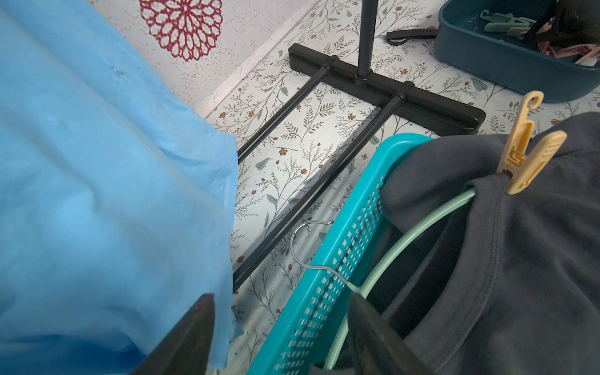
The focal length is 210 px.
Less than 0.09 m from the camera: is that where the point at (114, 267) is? No
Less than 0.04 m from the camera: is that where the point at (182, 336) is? No
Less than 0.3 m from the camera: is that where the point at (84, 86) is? Yes
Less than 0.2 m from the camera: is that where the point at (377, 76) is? No
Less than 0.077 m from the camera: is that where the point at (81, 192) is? No
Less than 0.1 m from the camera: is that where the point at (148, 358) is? Yes
